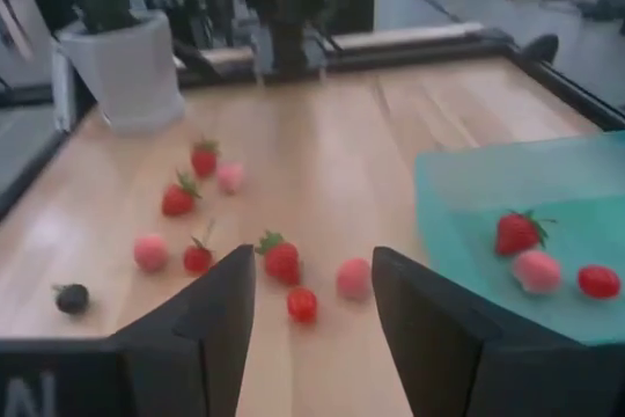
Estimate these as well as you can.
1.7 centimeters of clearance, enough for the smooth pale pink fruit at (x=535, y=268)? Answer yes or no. No
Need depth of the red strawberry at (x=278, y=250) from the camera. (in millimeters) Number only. 317
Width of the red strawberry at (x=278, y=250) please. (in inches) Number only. 1.6
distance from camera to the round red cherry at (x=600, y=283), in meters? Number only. 0.273
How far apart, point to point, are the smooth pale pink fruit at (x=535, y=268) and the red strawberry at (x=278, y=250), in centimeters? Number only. 19.8
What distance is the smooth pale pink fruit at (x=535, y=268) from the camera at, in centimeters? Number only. 28.1
